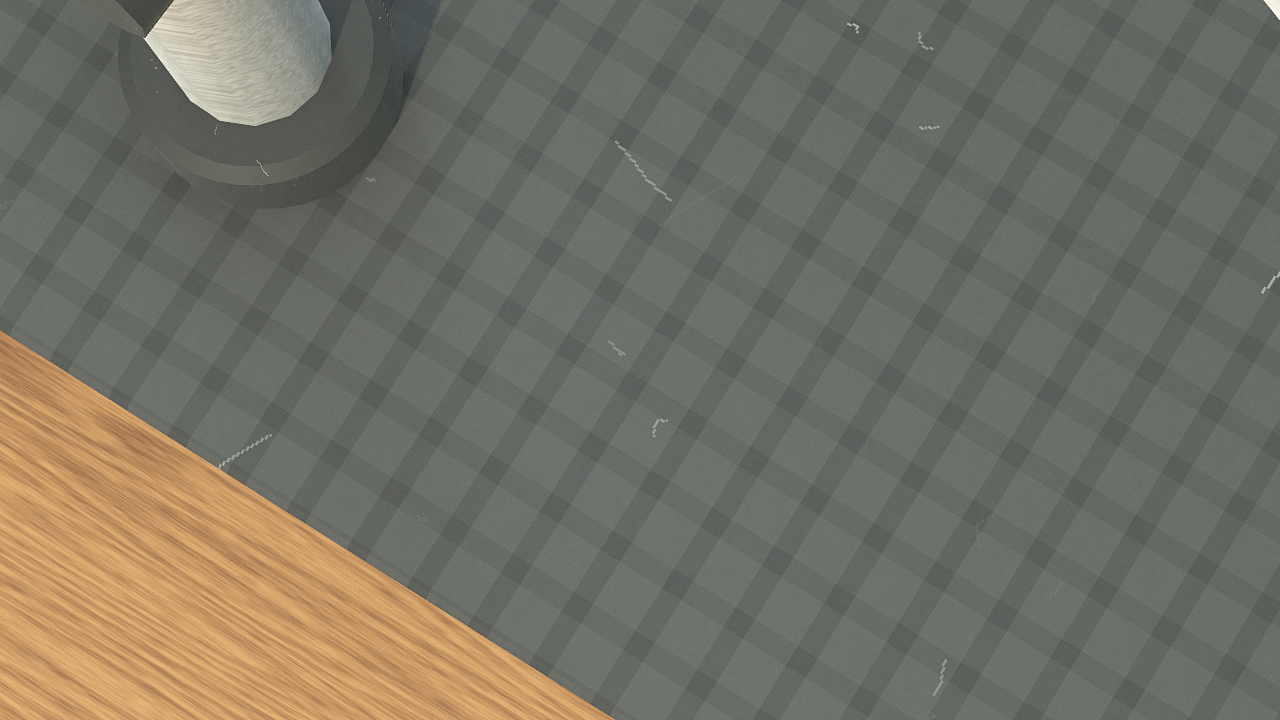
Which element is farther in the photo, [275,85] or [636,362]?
[636,362]

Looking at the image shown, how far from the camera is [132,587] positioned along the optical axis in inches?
50.85

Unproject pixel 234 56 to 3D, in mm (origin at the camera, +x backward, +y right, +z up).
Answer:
(-598, -93, 69)

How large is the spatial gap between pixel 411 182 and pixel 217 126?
0.06 m

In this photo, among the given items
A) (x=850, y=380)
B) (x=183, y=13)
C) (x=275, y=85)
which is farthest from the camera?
(x=850, y=380)

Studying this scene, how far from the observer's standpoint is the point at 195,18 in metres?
0.56

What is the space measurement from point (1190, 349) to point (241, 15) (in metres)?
0.26

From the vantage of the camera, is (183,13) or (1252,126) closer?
(183,13)

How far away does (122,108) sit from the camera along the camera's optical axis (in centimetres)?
69.3

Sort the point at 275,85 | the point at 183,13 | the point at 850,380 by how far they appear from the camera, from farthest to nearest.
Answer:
the point at 850,380 → the point at 275,85 → the point at 183,13

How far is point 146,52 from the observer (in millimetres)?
659

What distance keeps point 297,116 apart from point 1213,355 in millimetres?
242

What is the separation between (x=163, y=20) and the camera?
56.7 cm

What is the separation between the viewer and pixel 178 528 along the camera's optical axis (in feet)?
4.25

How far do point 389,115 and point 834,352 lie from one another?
131 millimetres

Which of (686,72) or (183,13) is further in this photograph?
(686,72)

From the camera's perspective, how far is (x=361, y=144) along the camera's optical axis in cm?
66.6

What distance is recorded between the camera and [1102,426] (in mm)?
673

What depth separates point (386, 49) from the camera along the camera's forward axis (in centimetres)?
66.0

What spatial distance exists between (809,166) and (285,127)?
137mm

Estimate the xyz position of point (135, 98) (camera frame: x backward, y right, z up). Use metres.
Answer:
(-0.658, -0.127, 0.066)

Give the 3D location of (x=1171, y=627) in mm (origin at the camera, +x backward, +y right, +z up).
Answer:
(-664, 135, -68)

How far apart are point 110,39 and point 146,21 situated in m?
0.20
